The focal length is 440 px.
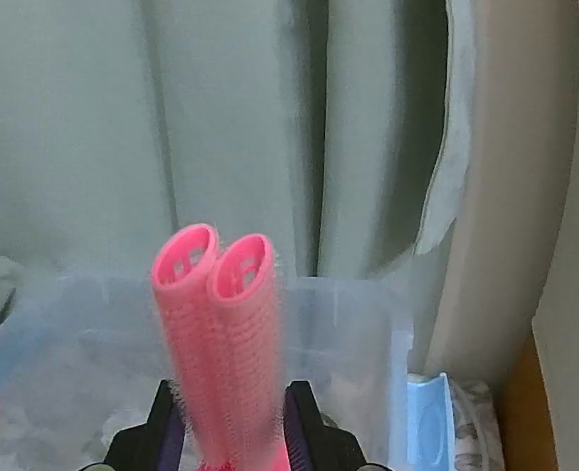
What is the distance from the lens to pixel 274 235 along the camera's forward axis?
0.340 m

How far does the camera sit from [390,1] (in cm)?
23.7

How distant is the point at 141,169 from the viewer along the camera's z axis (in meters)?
0.371

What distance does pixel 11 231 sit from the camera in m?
0.421

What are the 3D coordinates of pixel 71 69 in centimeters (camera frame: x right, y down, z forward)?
(-17.5, -14.3, 31.2)

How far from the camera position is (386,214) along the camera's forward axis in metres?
0.330

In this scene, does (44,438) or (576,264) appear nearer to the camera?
(576,264)

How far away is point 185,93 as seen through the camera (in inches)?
10.97

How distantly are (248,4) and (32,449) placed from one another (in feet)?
1.472

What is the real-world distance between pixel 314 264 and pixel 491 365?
22.3 centimetres

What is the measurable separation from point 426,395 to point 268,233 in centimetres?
16.8

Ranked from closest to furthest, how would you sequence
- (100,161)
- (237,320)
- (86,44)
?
(237,320) → (86,44) → (100,161)

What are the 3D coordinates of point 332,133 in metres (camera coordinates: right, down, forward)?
(0.030, -0.069, 0.293)

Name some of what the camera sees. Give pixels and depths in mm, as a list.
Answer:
- pink roller clip [221, 345]: 86 mm

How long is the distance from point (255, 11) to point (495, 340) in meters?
0.360

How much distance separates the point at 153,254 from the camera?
0.408m

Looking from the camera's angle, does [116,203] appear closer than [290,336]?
No

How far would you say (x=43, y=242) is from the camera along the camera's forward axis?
38.9 centimetres
